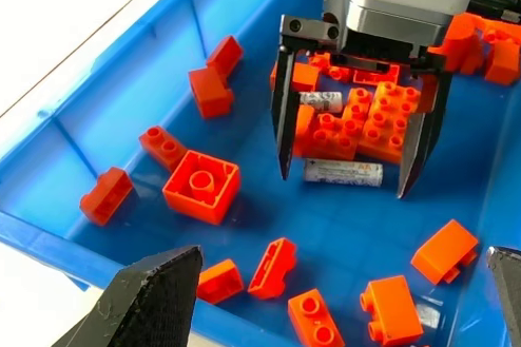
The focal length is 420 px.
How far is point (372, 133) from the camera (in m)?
0.258
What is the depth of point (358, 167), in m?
0.243
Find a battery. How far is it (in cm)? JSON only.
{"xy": [320, 171], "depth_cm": 24.3}
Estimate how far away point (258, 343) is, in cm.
14.7
